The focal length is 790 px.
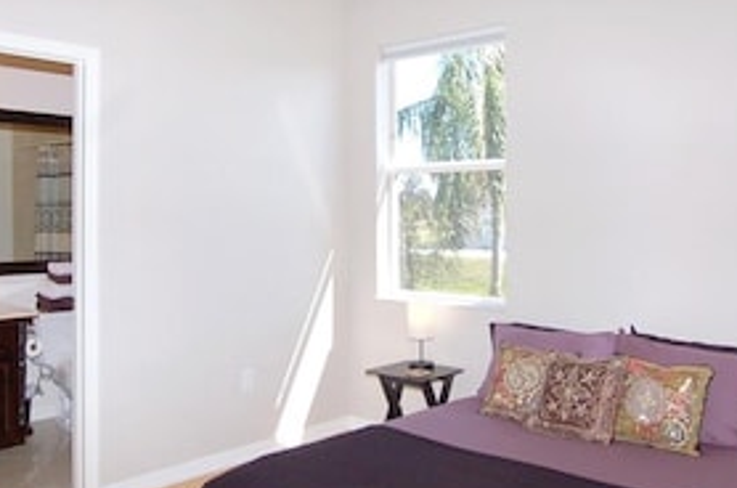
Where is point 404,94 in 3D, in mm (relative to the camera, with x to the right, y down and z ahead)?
(216, -974, 5059)

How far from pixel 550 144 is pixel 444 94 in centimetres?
85

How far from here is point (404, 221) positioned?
16.8 ft

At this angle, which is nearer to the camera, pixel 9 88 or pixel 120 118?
pixel 120 118

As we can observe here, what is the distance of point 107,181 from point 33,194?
1.79 metres

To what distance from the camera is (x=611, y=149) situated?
13.4 feet

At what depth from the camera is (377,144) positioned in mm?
5085

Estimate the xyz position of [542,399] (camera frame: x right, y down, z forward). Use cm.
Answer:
(71, 64, 341)

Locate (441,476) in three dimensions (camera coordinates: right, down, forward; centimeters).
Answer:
(24, 79, 278)

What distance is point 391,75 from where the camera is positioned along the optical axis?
200 inches

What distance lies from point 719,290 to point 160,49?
9.79 feet

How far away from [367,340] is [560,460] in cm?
231

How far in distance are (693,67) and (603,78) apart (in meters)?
0.44

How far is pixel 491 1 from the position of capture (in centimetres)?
450

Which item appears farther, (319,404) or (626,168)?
(319,404)

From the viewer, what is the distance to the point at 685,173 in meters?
3.87

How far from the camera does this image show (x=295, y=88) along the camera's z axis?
15.9ft

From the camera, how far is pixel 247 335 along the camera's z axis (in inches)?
180

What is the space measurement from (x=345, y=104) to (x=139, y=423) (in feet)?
7.92

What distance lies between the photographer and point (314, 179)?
16.3 ft
